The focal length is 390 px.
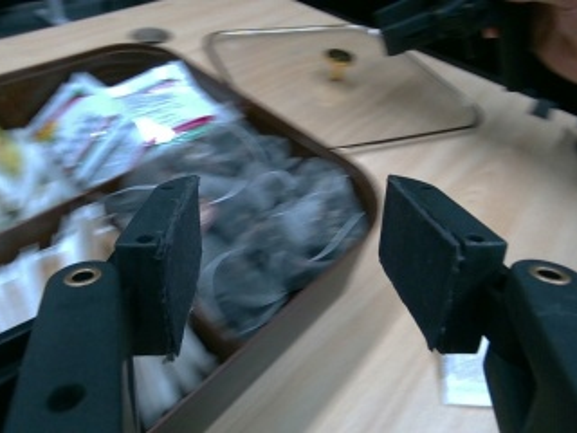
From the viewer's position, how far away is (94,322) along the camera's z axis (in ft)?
0.20

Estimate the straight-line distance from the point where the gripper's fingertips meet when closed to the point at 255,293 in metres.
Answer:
0.08

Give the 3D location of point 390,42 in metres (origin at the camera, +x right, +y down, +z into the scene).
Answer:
(0.085, -0.146, 0.333)

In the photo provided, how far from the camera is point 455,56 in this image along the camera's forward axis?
0.53m

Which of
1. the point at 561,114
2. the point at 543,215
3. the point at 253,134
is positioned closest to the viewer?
the point at 253,134

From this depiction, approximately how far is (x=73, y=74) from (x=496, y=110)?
0.42m

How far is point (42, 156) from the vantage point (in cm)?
22.3

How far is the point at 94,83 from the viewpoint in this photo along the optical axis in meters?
0.28

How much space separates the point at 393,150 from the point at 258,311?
0.24 meters

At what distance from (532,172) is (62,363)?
41.3 cm

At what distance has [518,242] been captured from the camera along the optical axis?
0.30m

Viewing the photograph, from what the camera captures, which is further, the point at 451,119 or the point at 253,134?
the point at 451,119

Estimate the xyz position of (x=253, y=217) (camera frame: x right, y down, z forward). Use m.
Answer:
(-0.019, 0.000, 0.211)

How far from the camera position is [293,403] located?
0.20 metres

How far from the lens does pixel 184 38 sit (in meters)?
0.47

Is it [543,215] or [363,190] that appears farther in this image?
[543,215]

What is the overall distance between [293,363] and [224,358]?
0.06m

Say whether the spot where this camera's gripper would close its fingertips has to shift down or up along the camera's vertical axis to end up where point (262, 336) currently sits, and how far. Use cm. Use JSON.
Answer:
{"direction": "down", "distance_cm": 5.4}

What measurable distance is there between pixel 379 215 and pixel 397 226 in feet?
0.38

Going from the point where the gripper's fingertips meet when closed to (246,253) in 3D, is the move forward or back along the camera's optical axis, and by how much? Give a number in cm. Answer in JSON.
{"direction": "forward", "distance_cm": 8.3}

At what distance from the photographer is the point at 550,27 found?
1.012 ft

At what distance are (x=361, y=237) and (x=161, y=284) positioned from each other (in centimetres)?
14.7

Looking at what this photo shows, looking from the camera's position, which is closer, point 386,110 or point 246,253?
point 246,253

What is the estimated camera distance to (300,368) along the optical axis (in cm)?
21.3

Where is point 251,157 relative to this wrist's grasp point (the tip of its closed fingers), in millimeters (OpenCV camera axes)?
(-23, -33, 141)

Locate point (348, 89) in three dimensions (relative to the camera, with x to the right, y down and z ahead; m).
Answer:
(0.065, -0.139, 0.433)

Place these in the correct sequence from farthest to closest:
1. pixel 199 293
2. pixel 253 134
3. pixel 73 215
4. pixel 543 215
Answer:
pixel 543 215
pixel 253 134
pixel 73 215
pixel 199 293
